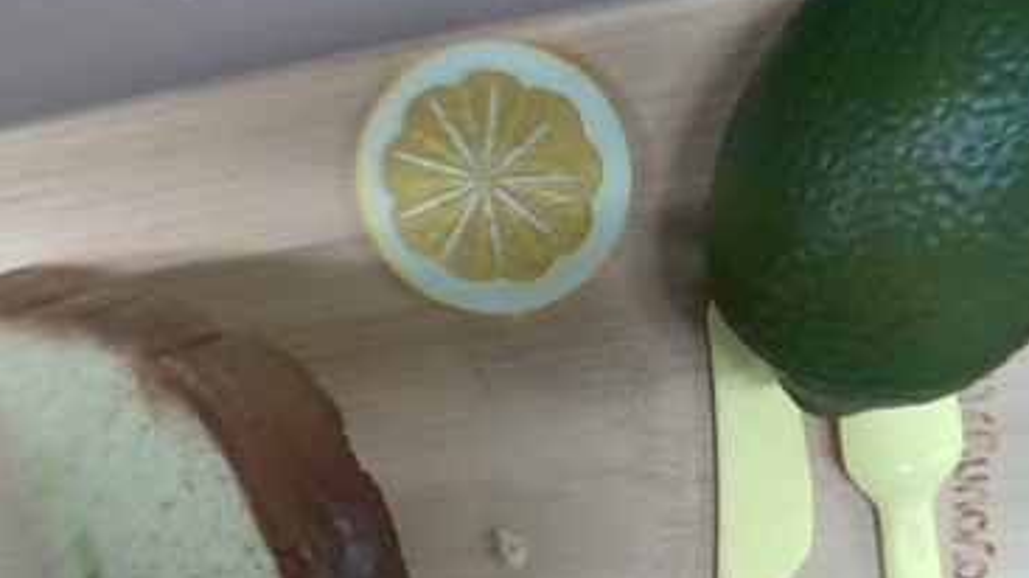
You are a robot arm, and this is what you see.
Which side of the bread slice at (217, 526), right or left, should a spoon go if it must sit between the bread slice at (217, 526) and the lemon slice at (492, 152) in the picture? -> right
After rotating this photo by 180 degrees, is the bread slice at (217, 526) to the right or left of the lemon slice at (492, 152)? -> right
